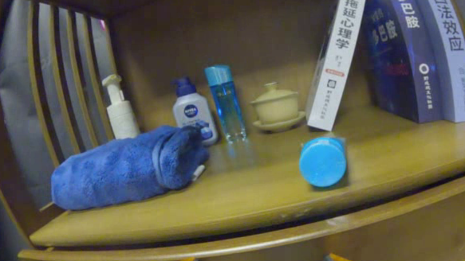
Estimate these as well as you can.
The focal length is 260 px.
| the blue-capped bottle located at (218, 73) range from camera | 38 centimetres |
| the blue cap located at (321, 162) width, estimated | 3 centimetres |
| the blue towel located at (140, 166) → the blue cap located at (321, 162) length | 16 centimetres |
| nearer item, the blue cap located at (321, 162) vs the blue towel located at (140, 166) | the blue cap |
